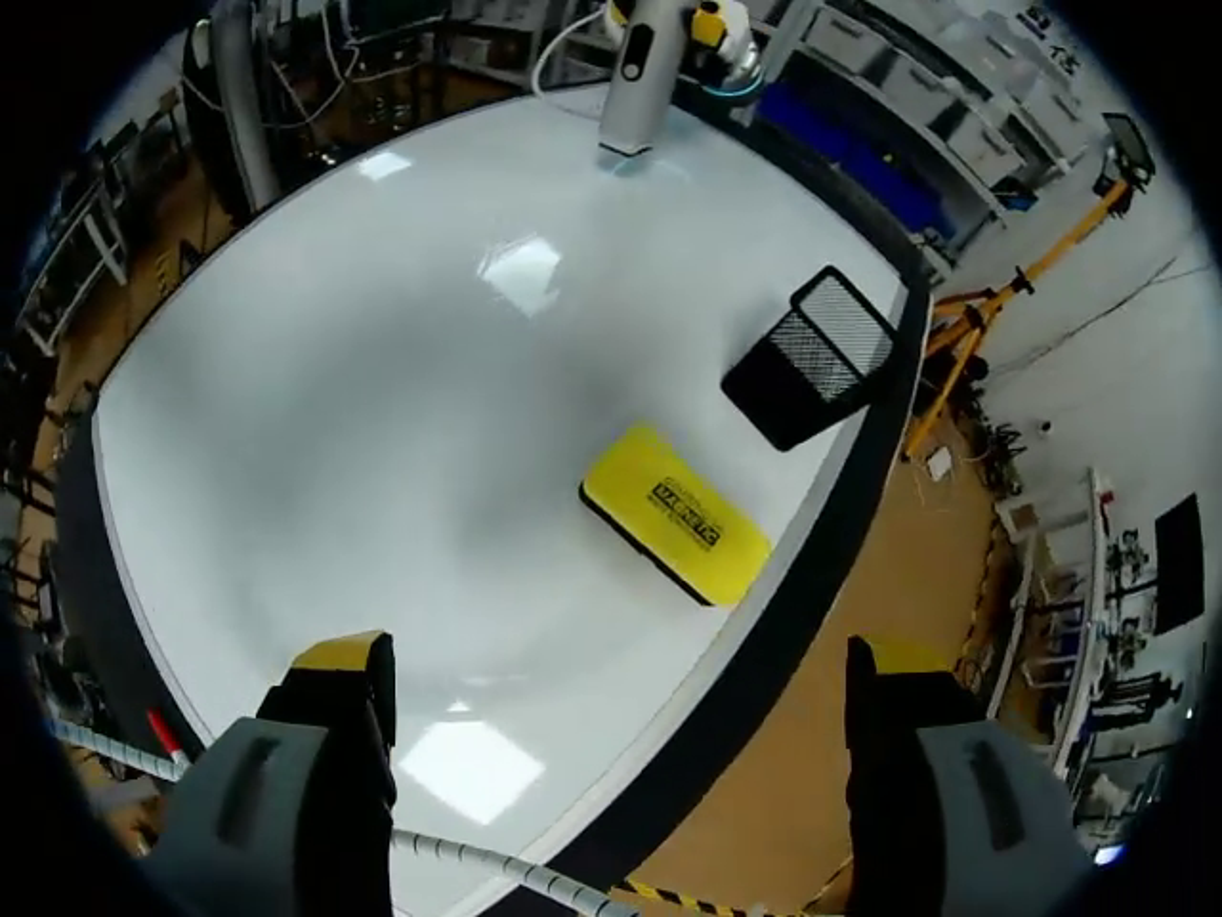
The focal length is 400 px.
Input: Quick check: width of the yellow eraser at (655, 501), in m?
Output: 0.050 m
Input: Give me the range from the camera to the yellow eraser at (655, 501). I need it in m.
Output: 0.211 m
